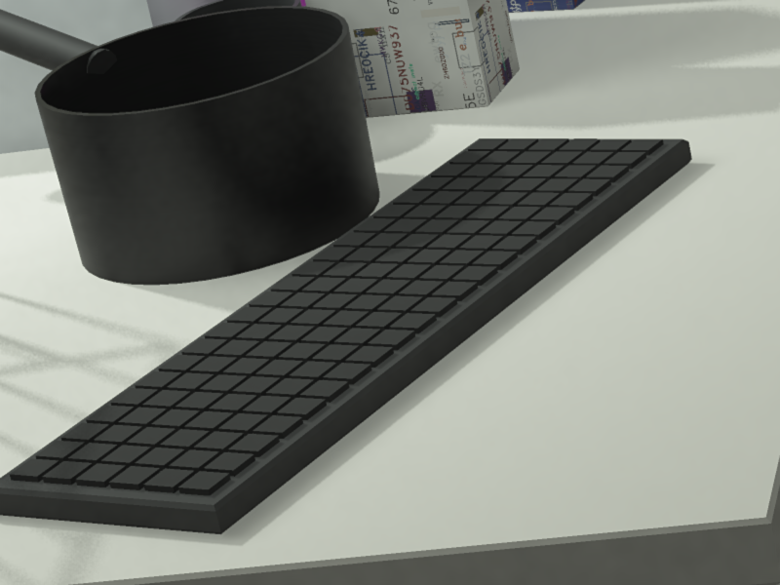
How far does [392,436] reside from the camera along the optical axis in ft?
4.84

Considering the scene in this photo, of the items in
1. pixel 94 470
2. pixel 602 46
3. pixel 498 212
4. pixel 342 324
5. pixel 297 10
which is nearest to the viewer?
pixel 94 470

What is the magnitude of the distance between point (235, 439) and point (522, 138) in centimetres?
37.2

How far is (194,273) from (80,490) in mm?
286

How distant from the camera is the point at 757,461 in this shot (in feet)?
4.50

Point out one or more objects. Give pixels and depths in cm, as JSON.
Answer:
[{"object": "keyboard", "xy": [336, 336], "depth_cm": 155.9}]

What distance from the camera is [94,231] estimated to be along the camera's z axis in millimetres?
1743

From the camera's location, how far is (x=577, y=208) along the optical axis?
166.2cm

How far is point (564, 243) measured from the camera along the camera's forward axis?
1.63 m

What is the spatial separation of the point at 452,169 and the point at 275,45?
145 mm

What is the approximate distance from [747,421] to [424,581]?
0.16 meters

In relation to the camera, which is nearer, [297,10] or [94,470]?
[94,470]

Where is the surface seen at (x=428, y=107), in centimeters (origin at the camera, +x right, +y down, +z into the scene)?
(2.2, -10.6, 191.3)

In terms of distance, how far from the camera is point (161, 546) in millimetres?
1415

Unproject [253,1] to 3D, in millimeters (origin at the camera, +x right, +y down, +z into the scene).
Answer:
(-79, -169, 1939)

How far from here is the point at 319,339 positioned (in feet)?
5.11

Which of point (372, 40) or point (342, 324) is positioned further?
point (372, 40)

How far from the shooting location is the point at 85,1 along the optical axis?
196.0 cm
